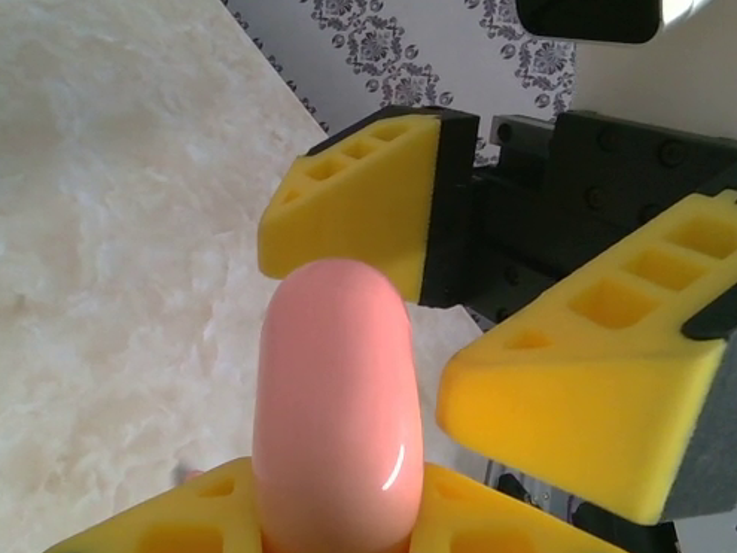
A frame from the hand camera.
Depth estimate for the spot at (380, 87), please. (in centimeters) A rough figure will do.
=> 64 centimeters.
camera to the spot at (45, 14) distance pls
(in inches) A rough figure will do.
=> 15 inches.
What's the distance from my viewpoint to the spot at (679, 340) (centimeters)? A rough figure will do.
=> 9 centimeters.
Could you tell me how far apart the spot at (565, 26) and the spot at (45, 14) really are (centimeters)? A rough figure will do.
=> 39 centimeters.
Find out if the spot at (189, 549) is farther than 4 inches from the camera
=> No.
